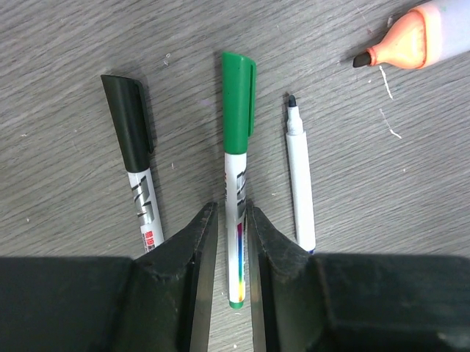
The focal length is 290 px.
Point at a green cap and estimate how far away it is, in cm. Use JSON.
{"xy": [239, 69], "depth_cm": 11.1}
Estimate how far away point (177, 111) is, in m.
0.127
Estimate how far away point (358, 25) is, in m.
0.118
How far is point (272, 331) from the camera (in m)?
0.066
